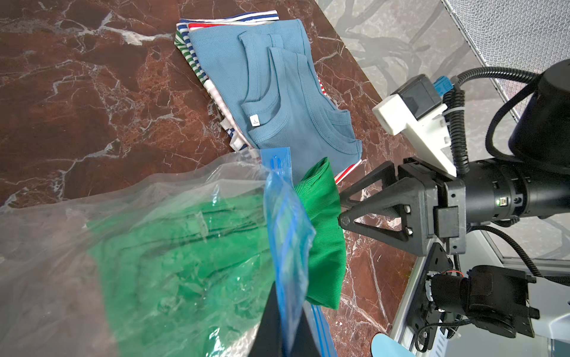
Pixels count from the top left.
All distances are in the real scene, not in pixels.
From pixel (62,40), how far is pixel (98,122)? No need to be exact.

around 11 cm

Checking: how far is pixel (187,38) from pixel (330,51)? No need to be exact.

around 33 cm

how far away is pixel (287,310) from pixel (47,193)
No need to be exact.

around 28 cm

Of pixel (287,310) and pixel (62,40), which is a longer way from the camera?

pixel (62,40)

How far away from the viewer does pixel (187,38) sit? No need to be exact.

around 30 cm

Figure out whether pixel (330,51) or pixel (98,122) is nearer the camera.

pixel (98,122)

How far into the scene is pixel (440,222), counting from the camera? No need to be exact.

around 17 cm

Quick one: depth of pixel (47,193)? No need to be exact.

around 21 cm

